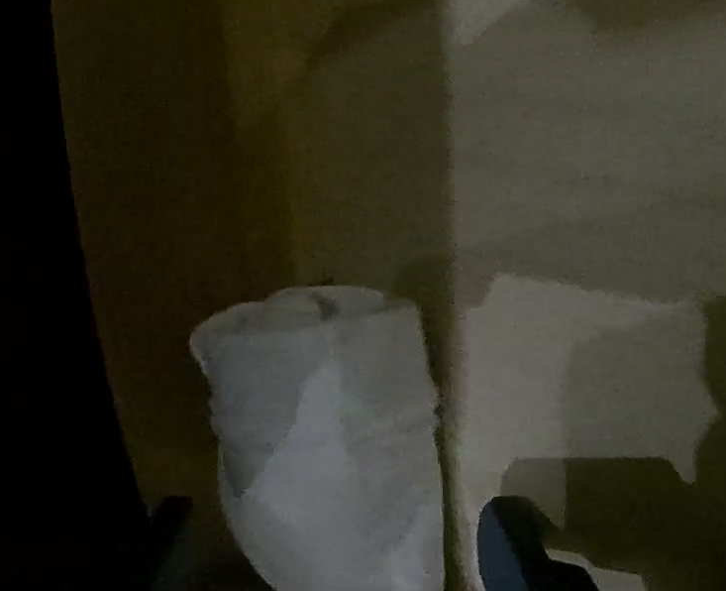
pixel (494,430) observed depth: 103 mm
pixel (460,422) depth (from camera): 112 mm
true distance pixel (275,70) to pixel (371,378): 75 mm
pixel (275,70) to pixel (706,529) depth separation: 68 mm
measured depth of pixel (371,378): 105 mm
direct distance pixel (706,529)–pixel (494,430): 44 mm
